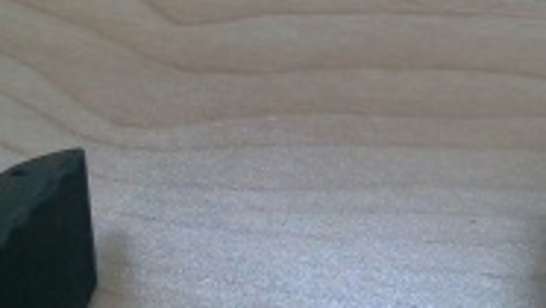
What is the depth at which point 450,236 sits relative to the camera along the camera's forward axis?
109 mm

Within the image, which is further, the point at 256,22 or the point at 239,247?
the point at 256,22

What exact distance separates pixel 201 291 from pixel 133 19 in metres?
0.059

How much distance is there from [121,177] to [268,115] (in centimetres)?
2.9

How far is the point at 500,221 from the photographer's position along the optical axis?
11.1 centimetres

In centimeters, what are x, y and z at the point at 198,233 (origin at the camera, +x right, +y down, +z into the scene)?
(-1.3, 1.4, 11.0)

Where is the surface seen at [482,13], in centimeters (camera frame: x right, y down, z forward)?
(4.3, -2.9, 13.1)

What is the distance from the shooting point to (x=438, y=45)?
0.127m

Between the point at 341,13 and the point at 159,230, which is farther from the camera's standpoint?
the point at 341,13

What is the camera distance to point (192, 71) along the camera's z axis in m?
0.125

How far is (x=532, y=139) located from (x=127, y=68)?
0.257ft

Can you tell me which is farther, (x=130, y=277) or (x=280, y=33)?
(x=280, y=33)

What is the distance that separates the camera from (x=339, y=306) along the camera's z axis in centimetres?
10.5

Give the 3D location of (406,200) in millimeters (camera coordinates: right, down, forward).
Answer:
(24, 8, 112)

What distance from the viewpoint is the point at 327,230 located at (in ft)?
0.362

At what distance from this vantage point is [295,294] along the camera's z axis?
10.6 centimetres

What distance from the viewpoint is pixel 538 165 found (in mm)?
115

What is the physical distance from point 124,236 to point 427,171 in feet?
0.179

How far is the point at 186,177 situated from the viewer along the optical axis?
115mm

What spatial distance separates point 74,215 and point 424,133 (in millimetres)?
65

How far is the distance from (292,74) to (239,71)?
10 millimetres
